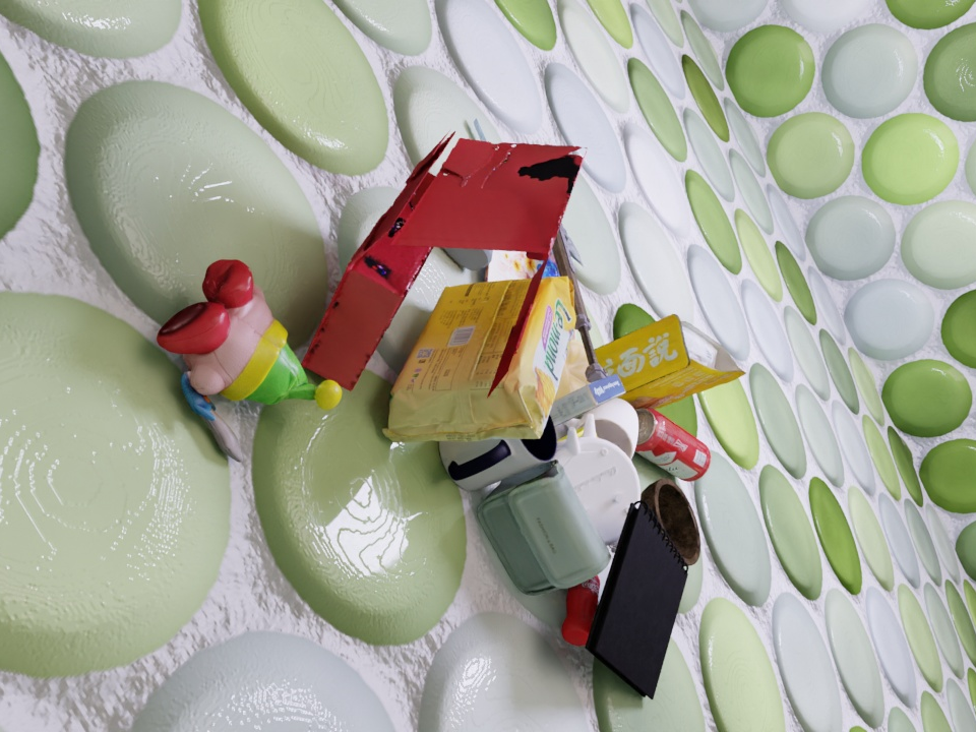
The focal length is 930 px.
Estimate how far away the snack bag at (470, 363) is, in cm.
95.4
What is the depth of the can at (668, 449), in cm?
137.3
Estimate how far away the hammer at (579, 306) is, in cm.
122.0
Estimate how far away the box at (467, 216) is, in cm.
84.0
